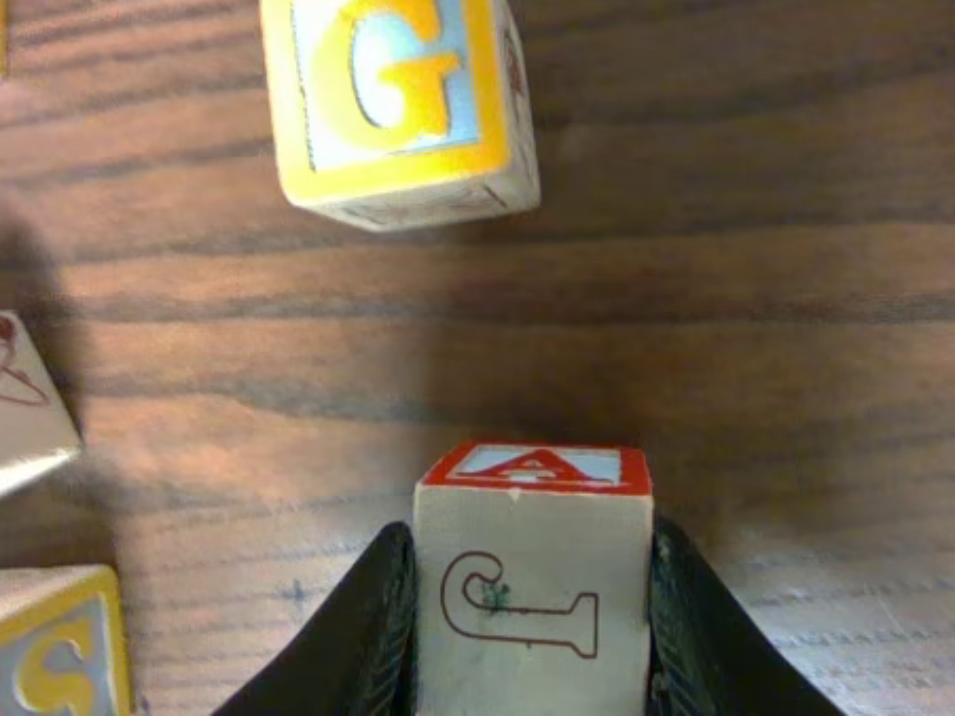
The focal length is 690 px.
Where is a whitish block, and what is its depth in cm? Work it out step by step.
Location: (532, 526)
Edge pixels: (420, 580), (646, 580)
Size in pixels = 646 − 420 = 226 px
Real size ≈ 2.7 cm
Depth = focal length × real size ÷ size in pixels = 690 × 2.7 ÷ 226 = 8.2 cm
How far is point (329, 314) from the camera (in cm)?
11.7
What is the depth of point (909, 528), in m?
0.10
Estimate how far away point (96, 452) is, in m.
0.13
